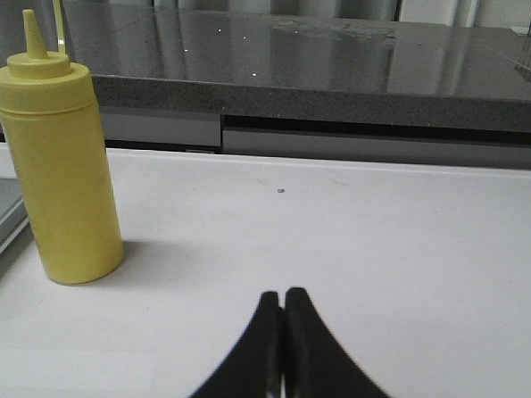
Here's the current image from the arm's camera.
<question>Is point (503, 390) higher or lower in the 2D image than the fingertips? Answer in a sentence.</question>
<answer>Point (503, 390) is lower in the 2D image.</answer>
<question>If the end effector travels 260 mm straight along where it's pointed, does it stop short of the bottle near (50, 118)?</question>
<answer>no</answer>
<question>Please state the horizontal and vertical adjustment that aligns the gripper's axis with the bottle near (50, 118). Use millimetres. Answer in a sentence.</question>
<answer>To line the gripper up with the bottle near (50, 118) in its own frame, it should move 155 mm to the left and 22 mm up.</answer>
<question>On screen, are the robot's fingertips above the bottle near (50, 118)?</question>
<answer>No.</answer>
